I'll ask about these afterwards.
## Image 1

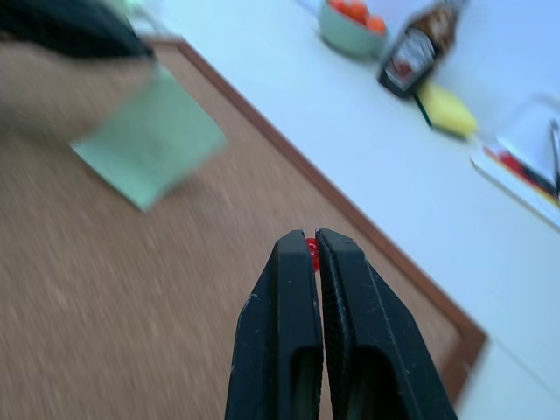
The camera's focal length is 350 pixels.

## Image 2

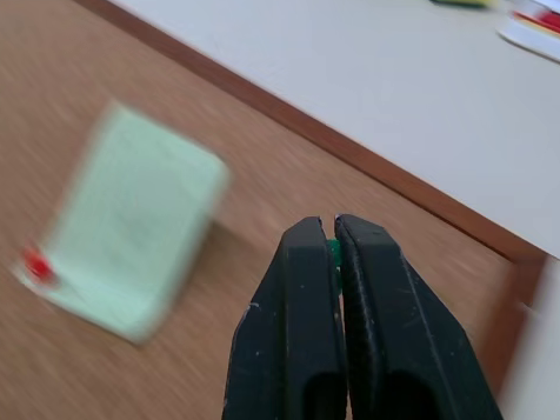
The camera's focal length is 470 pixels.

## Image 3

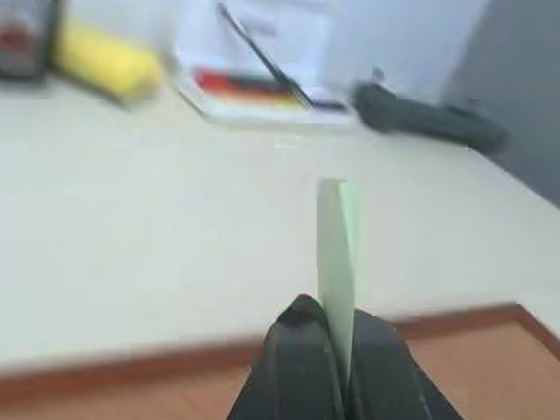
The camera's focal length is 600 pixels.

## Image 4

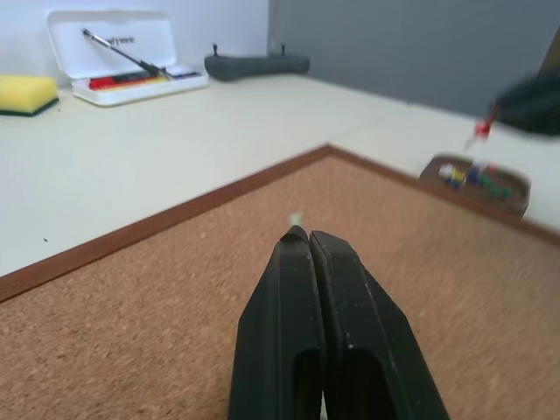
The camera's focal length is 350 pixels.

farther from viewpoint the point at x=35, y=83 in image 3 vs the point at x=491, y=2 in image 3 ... the point at x=491, y=2 in image 3
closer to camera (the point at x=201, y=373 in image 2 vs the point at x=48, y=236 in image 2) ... the point at x=201, y=373 in image 2
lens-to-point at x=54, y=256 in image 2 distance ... 6.8 in
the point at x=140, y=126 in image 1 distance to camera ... 8.2 in
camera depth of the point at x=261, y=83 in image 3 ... 26.0 in
